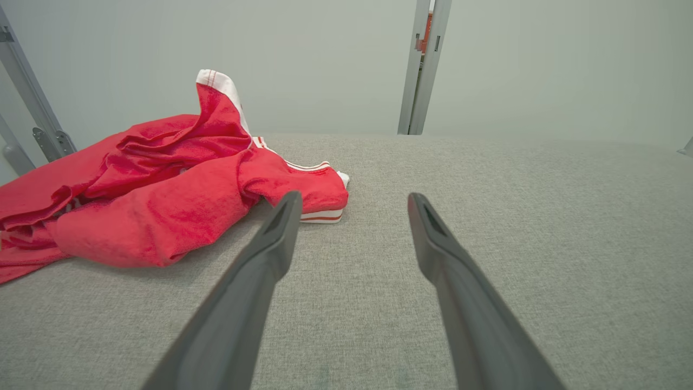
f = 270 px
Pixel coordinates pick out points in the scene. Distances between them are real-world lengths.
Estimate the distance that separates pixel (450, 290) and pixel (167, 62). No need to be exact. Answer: approx. 815 millimeters
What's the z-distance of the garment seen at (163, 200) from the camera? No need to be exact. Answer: approx. 217 millimeters
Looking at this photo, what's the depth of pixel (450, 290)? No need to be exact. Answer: approx. 72 millimeters
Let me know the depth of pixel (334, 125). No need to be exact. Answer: approx. 761 millimeters
